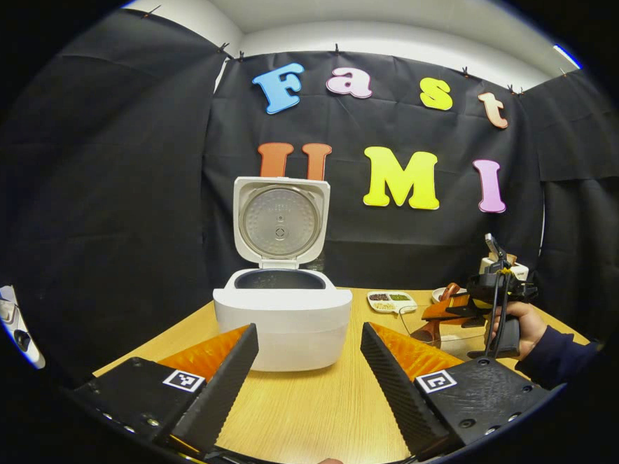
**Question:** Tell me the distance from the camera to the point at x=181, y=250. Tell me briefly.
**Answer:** 80.6 centimetres or so.

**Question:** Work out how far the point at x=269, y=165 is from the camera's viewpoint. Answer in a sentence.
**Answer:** The point at x=269, y=165 sits about 89.7 centimetres away.

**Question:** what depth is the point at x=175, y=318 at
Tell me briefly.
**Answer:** Close to 75.8 centimetres.

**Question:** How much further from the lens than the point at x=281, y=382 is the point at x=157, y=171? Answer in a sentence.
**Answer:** Depth difference is 36.5 centimetres.

